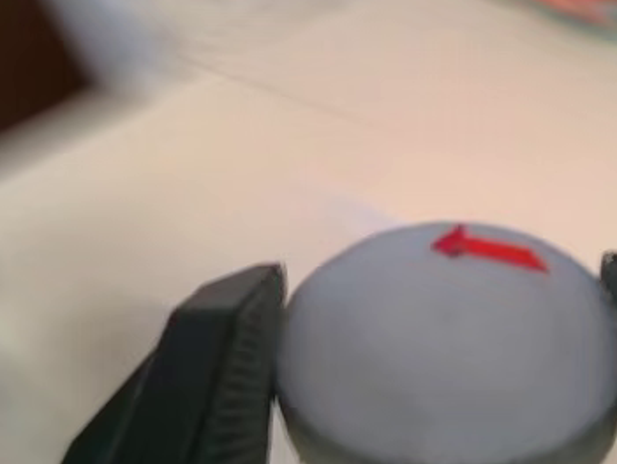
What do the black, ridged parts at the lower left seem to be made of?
They seem to be made of plastic or rubber.
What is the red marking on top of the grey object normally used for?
A marking of that shape is normally used to point out a direction.
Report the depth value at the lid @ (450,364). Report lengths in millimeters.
82 mm
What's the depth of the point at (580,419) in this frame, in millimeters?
75 mm
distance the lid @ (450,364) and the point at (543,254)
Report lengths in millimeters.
25 mm
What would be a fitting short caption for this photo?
Grey rounded object with a red arrow
